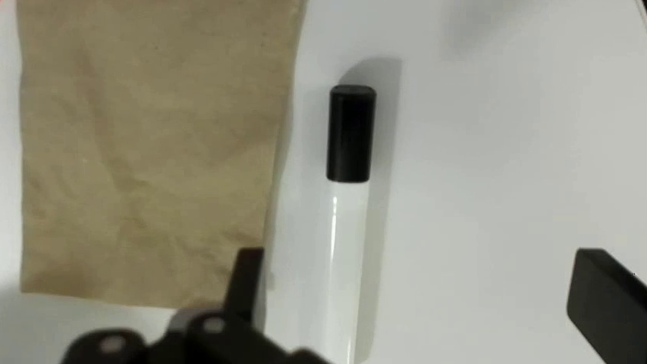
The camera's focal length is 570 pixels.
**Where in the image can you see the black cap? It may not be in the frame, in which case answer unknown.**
[350, 133]

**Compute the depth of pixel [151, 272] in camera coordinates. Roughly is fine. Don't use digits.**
twenty-five centimetres

